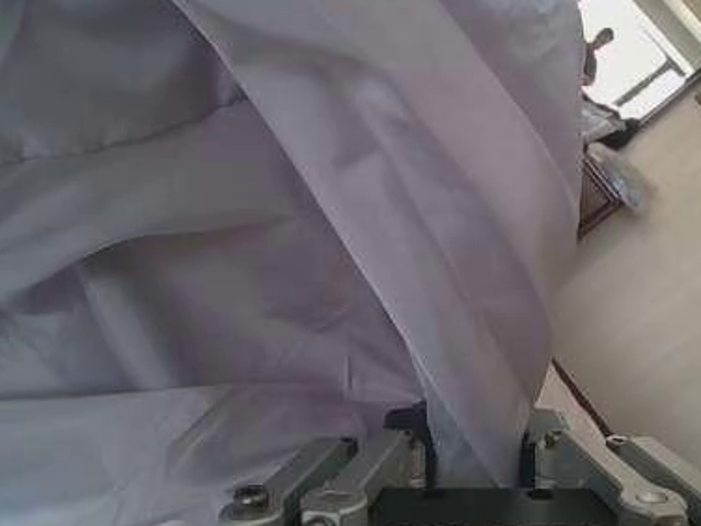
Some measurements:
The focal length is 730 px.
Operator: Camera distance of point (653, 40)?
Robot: 10.6 feet
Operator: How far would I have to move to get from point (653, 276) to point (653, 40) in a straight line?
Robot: 3.7 feet
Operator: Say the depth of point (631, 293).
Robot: 11.3 feet
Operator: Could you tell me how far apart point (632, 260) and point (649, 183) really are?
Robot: 1.2 feet
